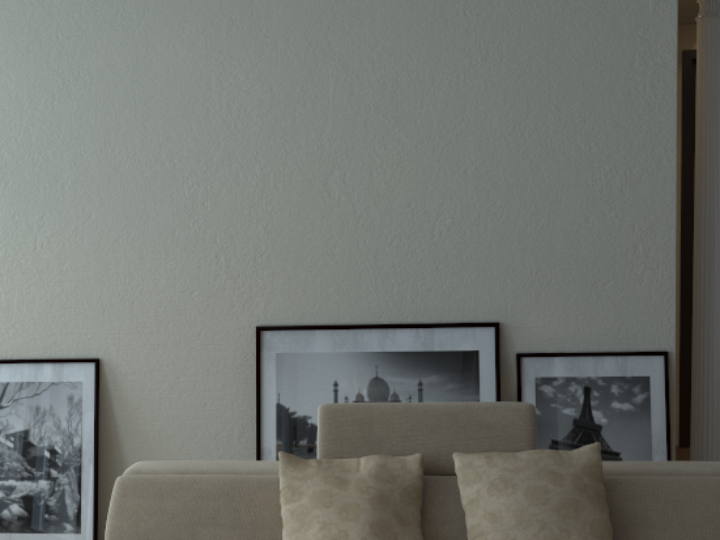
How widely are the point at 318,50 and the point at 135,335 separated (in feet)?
5.47

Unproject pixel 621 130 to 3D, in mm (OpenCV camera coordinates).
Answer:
(1212, -647, 5615)

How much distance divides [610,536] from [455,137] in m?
2.34

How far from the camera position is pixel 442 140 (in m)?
5.66

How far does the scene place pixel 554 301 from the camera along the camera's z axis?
5653 mm

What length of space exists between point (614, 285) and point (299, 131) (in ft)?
5.50

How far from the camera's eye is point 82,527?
18.5 ft

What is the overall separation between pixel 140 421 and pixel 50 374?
0.52 metres

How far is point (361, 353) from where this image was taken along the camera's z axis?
567cm

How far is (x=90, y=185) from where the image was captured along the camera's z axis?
18.9ft

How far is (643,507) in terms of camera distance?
4051 mm

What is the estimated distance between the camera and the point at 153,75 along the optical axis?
5.74 metres

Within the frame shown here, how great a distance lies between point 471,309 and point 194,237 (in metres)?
1.41

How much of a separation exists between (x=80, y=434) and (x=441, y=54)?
2574mm

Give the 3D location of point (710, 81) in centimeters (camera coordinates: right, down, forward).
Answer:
(172, -92, 601)

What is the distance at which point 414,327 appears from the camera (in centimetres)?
567

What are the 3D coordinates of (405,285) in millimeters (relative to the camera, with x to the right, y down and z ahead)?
(219, 78, 5690)

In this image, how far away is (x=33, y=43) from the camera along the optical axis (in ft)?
18.9
